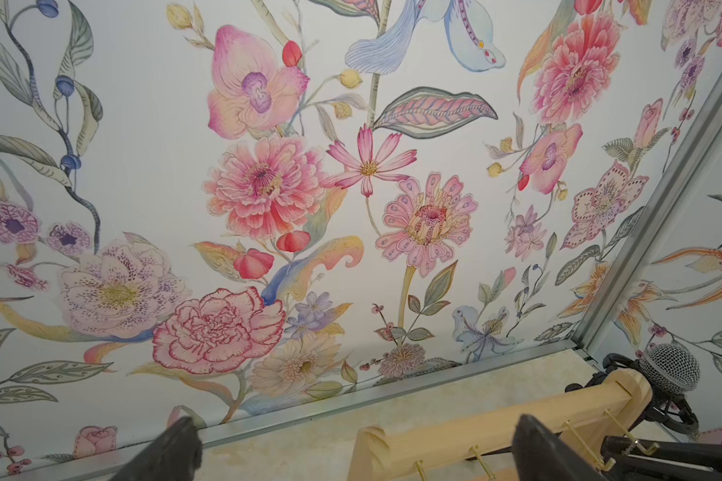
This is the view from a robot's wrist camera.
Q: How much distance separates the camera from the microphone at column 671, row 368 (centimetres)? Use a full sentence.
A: Measured from the camera, the microphone at column 671, row 368 is 35.9 centimeters away.
